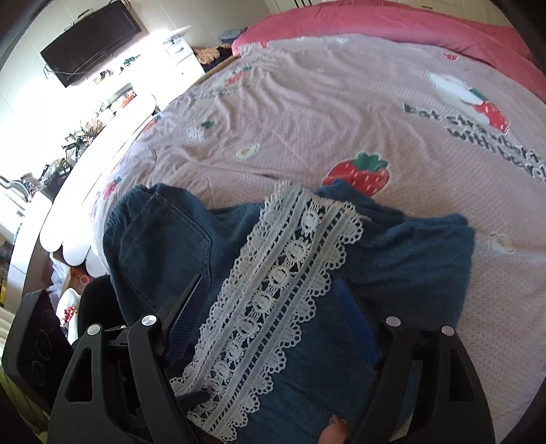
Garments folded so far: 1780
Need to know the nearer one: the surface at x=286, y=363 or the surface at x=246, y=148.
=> the surface at x=286, y=363
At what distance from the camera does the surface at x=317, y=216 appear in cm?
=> about 13.3 cm
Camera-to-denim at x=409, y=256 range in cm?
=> about 10.7 cm
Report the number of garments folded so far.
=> So far, 1780 garments have been folded.
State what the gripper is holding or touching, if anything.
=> The black gripper fingers are reaching down onto the dark blue cloth, but no firm grip on it is visible.
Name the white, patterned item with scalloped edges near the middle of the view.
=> a strip of lace trim
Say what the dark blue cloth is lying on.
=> a bed with a strawberry-print cover
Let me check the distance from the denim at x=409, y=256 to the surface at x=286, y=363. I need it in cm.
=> about 9.9 cm
